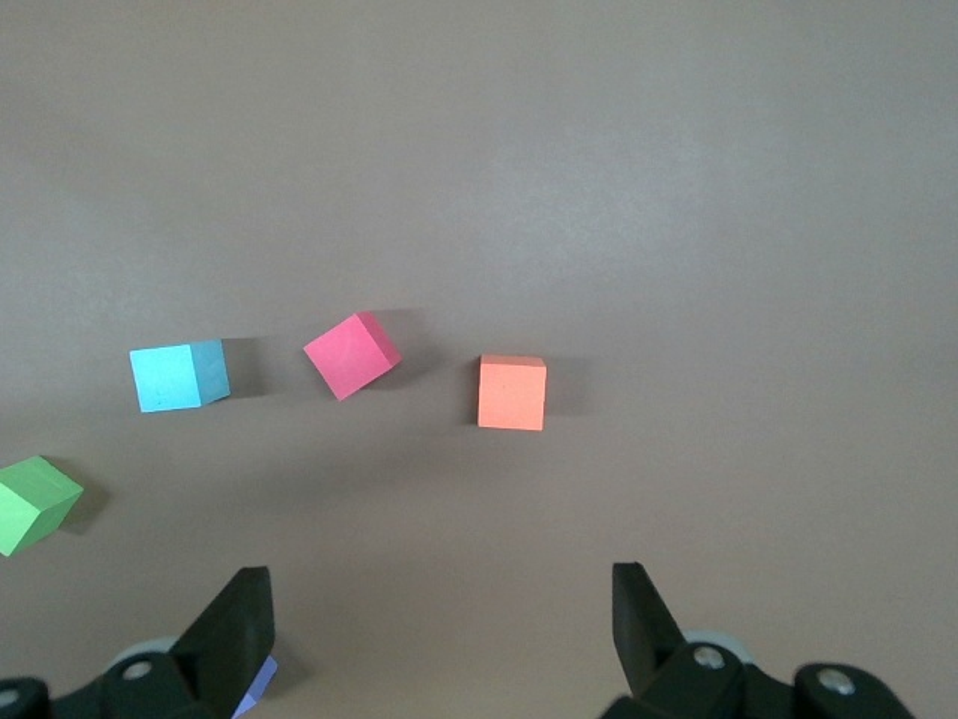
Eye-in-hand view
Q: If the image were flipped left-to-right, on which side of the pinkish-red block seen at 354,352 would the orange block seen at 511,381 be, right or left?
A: left
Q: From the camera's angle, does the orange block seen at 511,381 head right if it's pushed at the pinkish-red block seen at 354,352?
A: no
